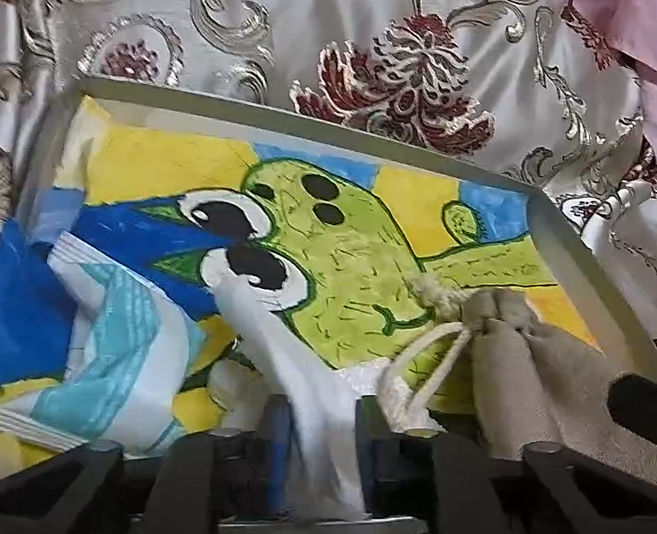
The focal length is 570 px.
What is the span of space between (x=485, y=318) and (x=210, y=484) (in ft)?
0.671

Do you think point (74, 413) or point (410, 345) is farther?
point (410, 345)

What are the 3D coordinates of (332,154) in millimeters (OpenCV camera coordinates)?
(3, -74, 372)

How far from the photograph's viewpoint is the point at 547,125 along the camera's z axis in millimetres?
447

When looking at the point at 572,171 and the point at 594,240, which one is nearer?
the point at 594,240

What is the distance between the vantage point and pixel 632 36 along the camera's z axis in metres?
0.554

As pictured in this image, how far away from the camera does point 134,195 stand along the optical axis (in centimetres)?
28.4

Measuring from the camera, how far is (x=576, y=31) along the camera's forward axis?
48.2 cm

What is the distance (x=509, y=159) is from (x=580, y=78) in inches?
4.85

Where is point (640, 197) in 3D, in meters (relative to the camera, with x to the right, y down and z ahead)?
(0.306, -0.069, 0.494)

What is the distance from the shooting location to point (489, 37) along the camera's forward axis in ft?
1.409

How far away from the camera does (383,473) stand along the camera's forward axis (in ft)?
0.333

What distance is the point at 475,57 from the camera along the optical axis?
427 millimetres

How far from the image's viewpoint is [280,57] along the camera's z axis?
14.52 inches

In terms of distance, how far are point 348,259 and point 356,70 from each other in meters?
0.166

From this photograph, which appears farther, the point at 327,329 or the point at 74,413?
the point at 327,329

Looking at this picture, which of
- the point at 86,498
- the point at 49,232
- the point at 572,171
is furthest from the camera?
the point at 572,171

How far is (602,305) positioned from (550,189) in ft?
0.456

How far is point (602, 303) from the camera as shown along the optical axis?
1.186ft

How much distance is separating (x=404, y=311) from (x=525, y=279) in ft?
0.407

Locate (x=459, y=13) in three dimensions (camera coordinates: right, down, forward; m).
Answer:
(0.109, -0.211, 0.430)

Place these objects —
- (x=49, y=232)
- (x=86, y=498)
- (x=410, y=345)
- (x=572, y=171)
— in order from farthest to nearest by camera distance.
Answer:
(x=572, y=171) → (x=410, y=345) → (x=49, y=232) → (x=86, y=498)

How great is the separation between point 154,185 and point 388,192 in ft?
0.519
